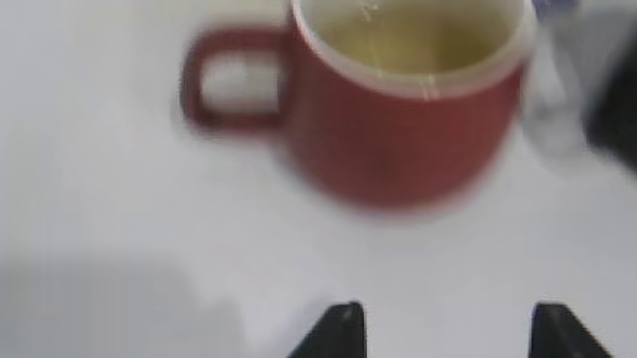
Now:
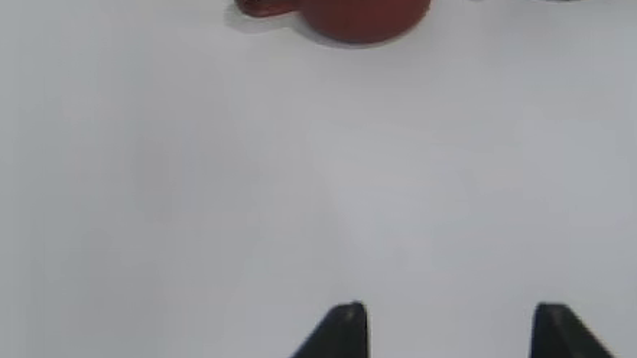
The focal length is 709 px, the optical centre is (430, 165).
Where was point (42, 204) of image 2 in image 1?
out of view
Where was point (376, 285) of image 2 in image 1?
out of view
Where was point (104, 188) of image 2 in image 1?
out of view
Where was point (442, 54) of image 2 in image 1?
[494, 268]
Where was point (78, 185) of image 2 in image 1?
out of view
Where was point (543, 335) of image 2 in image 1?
on the gripper
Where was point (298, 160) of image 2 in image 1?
out of view
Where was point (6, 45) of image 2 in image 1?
out of view
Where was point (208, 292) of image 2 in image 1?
out of view
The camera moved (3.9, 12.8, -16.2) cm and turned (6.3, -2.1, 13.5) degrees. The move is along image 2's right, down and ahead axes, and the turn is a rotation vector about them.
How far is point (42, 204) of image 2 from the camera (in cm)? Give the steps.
Match in image 1: out of view, so can't triangulate
Depth ≈ 36.6 cm
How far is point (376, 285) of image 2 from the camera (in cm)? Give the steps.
Match in image 1: out of view, so can't triangulate
Depth ≈ 32.7 cm
